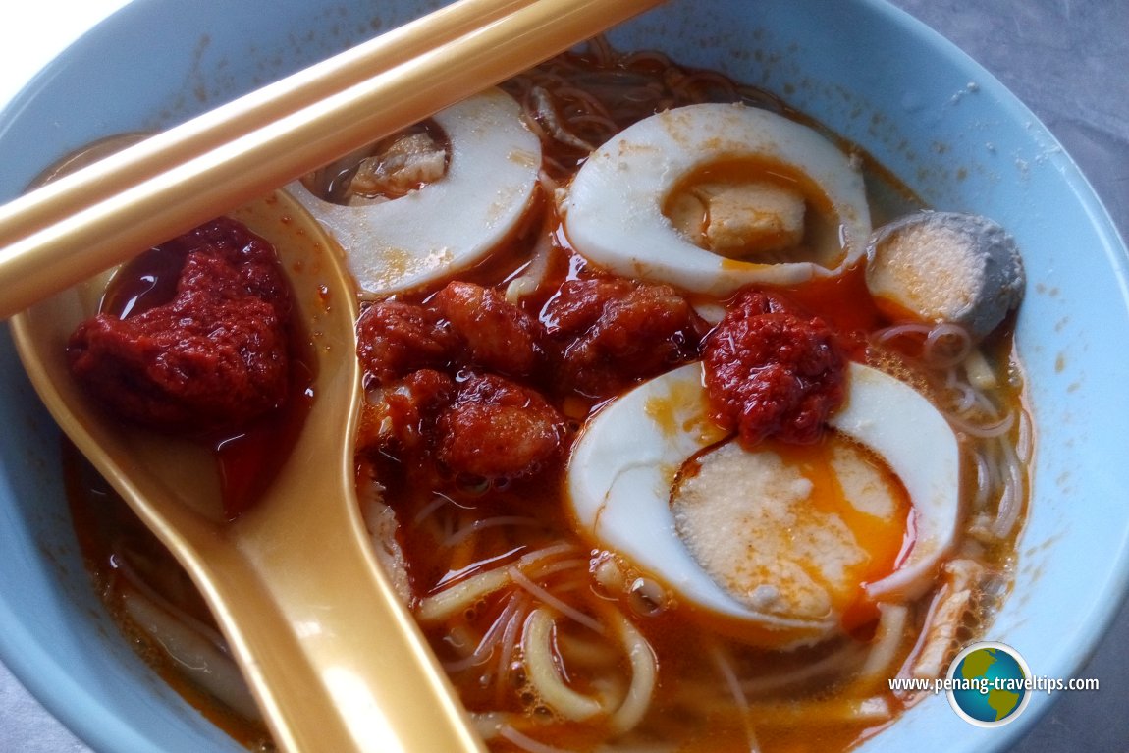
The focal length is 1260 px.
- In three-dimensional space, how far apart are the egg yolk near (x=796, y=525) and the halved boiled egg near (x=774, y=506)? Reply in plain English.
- Between the egg yolk near (x=796, y=525) and the halved boiled egg near (x=774, y=506), the distance is 4 mm.
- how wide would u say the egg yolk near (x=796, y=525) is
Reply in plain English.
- The breadth of the egg yolk near (x=796, y=525) is about 32 mm.
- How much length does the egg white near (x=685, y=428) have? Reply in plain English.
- The longest measurement of the egg white near (x=685, y=428) is around 53 mm.
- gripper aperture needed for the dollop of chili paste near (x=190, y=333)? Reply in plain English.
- A gripper closing on the dollop of chili paste near (x=190, y=333) needs an opening of about 29 mm.
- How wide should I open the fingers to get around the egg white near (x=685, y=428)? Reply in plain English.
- Width-wise, the egg white near (x=685, y=428) comes in at 37 mm.
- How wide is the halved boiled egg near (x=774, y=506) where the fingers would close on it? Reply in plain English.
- Side to side, the width of the halved boiled egg near (x=774, y=506) is about 39 mm.
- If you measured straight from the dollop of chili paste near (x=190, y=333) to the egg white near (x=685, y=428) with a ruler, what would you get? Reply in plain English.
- Between the dollop of chili paste near (x=190, y=333) and the egg white near (x=685, y=428), the distance is 67 mm.
